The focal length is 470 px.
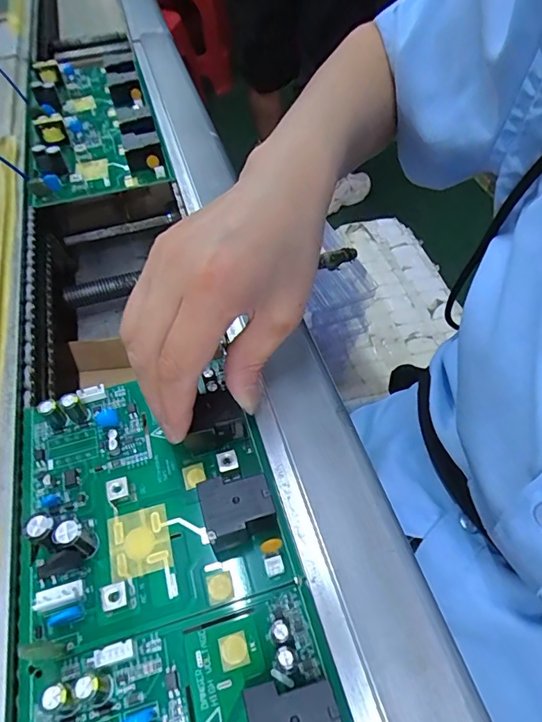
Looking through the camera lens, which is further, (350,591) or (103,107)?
(103,107)

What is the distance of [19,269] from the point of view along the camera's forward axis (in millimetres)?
335

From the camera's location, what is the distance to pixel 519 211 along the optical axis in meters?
0.248

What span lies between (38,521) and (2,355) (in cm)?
12.1

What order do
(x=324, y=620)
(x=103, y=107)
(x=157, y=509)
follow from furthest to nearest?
(x=103, y=107)
(x=157, y=509)
(x=324, y=620)

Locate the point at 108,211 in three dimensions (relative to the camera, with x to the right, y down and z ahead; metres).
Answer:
(-0.180, -0.166, 0.519)

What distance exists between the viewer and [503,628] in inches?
10.10

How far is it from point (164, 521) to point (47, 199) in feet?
0.975

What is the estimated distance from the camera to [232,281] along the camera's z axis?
0.615ft

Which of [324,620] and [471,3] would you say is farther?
[471,3]

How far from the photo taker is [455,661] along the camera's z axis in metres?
0.180

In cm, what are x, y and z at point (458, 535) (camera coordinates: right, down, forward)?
(11.3, 10.5, 28.3)

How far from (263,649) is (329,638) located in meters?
0.028

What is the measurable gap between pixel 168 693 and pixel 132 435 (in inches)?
4.66

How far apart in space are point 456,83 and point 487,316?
131 mm

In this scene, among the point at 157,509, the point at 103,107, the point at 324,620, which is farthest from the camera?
the point at 103,107

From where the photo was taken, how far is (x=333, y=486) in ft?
0.716

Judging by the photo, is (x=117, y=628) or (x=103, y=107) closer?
(x=117, y=628)

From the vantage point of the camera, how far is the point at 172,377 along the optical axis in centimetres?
19.9

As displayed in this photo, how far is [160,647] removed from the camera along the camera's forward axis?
19.4 cm

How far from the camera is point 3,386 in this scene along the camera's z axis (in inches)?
10.54

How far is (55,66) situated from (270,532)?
549mm

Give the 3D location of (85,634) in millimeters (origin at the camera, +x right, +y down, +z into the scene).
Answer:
(-78, 116, 198)
